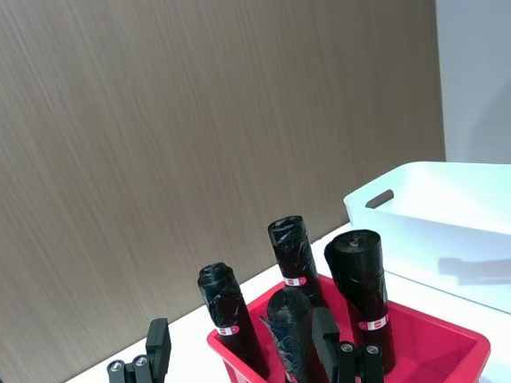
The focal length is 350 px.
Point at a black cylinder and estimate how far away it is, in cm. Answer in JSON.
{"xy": [218, 285], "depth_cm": 37.7}
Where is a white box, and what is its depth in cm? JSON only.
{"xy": [444, 223], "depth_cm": 41.9}
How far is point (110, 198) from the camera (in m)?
0.521
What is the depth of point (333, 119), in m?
0.681
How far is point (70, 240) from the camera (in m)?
0.507
